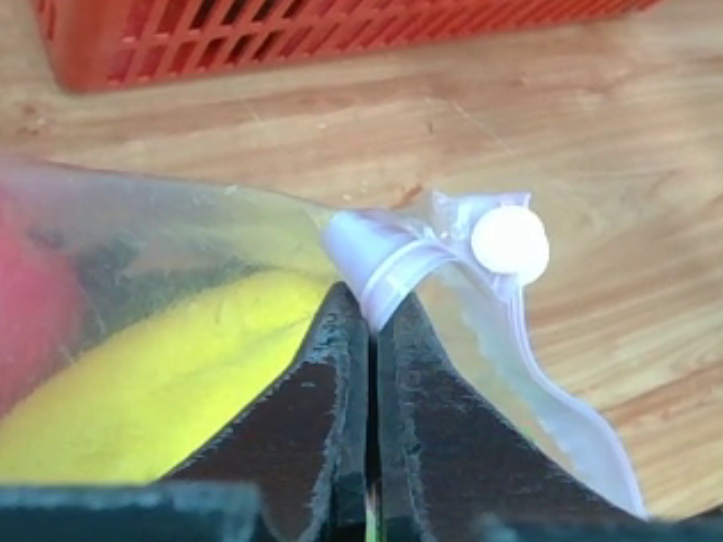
[request] Can you see whether the spot at column 337, row 369 or the spot at column 596, row 344 is farther from the camera?
[reply] The spot at column 596, row 344
[request] Estimate the camera's range to the spot at column 17, row 78. Measure in inches.
[reply] Approximately 17.8 inches
[request] The spot at column 696, row 97 from the spot at column 17, row 78, distance? Measure in inches.
[reply] Approximately 16.4 inches
[request] Find the real distance, not the image one, between the spot at column 449, row 5 and the spot at column 337, row 369. Measure in inches.
[reply] Approximately 15.8 inches
